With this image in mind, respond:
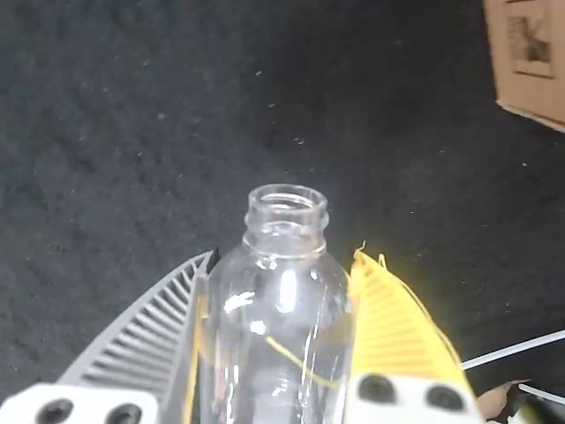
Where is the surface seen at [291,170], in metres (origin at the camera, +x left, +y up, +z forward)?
(-0.009, 0.016, 0.168)

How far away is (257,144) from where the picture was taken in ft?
0.537

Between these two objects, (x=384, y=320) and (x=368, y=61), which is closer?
(x=384, y=320)

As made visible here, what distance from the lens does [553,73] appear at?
4.41 inches

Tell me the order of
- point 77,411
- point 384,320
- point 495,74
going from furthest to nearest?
1. point 495,74
2. point 384,320
3. point 77,411

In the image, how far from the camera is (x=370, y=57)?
0.493ft

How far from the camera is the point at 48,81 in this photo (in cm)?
15.5

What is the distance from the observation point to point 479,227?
17.8 cm

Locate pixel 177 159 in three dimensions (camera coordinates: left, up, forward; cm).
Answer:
(3.9, 2.0, 16.6)

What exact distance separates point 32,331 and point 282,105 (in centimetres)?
16.7

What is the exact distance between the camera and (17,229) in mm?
180

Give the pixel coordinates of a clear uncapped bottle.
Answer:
(281, 309)

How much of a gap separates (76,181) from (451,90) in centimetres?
15.6

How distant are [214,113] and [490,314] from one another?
0.161 metres

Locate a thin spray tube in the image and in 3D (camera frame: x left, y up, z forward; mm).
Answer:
[512,352], at (-123, -74, 204)

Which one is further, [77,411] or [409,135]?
[409,135]

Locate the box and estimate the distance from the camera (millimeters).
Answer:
(529,53), 121 millimeters

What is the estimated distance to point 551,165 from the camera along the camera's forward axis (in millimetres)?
166

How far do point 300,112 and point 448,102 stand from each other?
5.8 cm

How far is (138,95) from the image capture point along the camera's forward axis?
0.156 metres
